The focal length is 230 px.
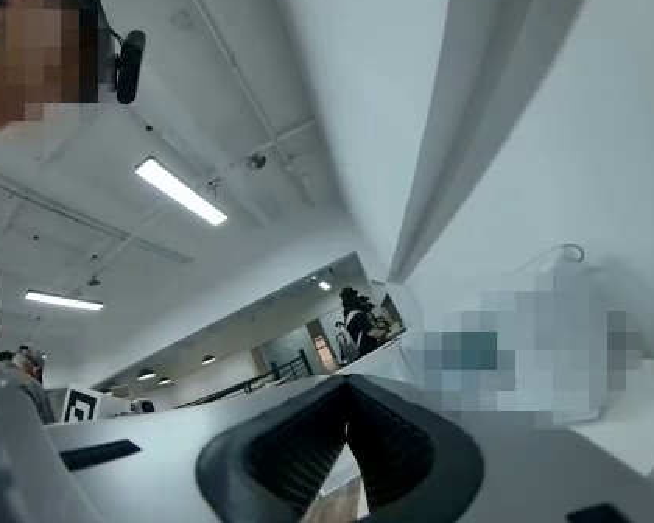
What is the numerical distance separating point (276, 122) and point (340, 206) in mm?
1737

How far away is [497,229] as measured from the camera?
69.2cm

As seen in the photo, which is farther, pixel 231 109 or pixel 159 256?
pixel 159 256

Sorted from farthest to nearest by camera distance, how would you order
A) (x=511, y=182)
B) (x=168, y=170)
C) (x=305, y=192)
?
1. (x=305, y=192)
2. (x=168, y=170)
3. (x=511, y=182)

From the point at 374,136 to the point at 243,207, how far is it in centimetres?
272.9

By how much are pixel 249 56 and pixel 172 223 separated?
2.37 metres

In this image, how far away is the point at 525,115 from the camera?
14.71 inches

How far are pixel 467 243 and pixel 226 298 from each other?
3.56 meters

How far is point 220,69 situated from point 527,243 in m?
2.35

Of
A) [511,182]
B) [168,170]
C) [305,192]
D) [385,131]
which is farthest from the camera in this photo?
[305,192]

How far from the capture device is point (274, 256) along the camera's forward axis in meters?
3.64

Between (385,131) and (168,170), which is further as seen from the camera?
(168,170)

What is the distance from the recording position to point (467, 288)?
1.13 m

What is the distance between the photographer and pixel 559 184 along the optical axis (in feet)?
1.23

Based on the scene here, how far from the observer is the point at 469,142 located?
24.13 inches

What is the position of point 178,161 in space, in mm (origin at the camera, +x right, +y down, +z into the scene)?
(-1619, -1071, 2256)

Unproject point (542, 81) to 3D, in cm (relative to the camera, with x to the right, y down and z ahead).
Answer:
(41.7, -36.5, 28.5)

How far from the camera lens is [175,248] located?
3.43 meters

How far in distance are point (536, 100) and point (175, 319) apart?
15.456ft

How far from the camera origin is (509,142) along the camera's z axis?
0.46m

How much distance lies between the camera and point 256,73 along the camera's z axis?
1601mm

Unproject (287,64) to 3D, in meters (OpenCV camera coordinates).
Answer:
(-0.361, -1.606, 1.608)

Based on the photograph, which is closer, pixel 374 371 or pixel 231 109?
pixel 374 371
